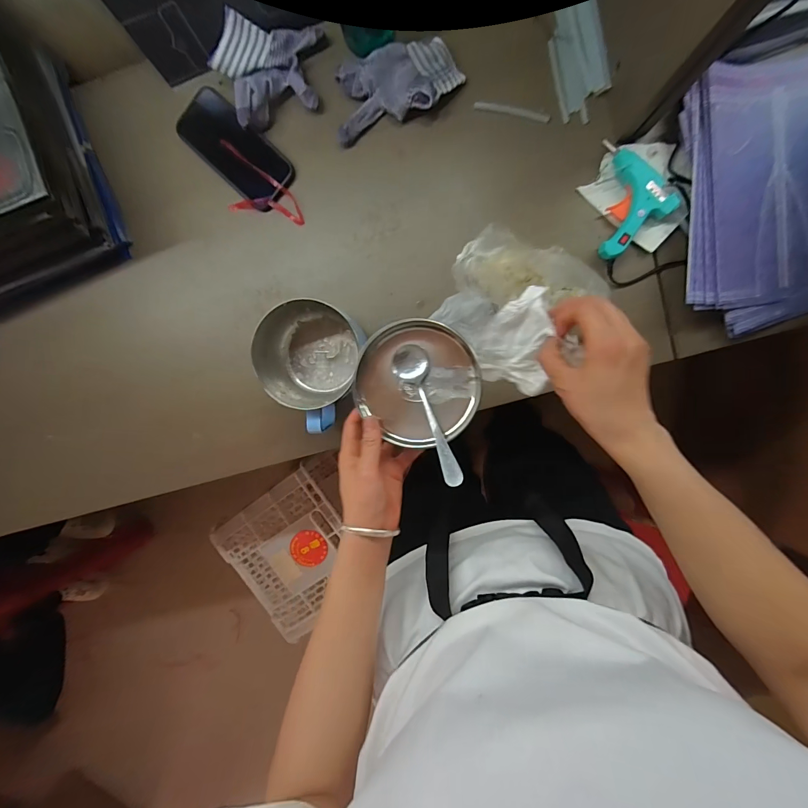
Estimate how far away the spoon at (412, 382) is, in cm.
38.1
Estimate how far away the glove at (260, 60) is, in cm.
48.0
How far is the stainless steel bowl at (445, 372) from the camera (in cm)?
39.8
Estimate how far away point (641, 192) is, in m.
0.461
